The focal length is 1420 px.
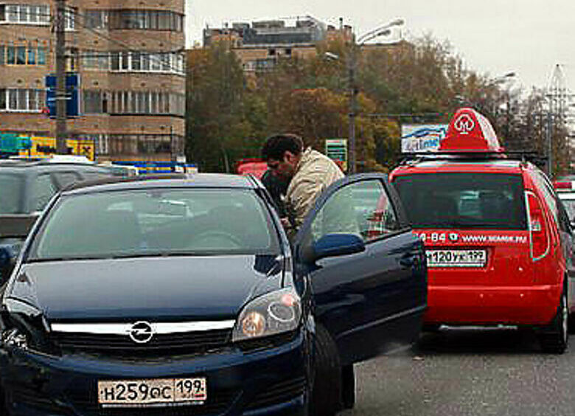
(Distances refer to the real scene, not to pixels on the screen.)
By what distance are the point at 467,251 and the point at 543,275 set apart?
0.68 m

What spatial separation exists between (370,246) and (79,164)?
28.7 feet

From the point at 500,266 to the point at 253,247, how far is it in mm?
4614

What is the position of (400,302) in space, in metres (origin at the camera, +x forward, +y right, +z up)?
(9.09, 0.72, -0.60)

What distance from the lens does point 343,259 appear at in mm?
8594

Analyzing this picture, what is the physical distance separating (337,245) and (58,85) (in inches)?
1123

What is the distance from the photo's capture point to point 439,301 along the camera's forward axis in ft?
40.0

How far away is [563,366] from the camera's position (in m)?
11.6

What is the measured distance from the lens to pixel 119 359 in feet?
22.2

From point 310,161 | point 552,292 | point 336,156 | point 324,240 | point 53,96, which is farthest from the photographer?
point 336,156

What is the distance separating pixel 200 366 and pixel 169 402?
0.75 ft

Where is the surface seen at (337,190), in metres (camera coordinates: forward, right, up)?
(8.89, 0.31, 0.11)

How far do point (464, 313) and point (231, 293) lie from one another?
5498mm

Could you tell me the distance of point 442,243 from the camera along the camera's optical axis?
483 inches

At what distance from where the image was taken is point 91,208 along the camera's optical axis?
27.8 ft

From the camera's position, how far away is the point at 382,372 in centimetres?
1139

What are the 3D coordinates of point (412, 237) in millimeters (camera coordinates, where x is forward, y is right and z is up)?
(9594, 842, -201)

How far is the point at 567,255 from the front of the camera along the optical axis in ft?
43.0

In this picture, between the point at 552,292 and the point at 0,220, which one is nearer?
the point at 0,220

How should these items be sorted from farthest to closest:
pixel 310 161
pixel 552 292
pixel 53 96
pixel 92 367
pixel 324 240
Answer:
pixel 53 96 → pixel 552 292 → pixel 310 161 → pixel 324 240 → pixel 92 367

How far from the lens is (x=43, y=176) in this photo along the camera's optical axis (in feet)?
52.0

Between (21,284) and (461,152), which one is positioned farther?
(461,152)

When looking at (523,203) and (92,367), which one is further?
(523,203)
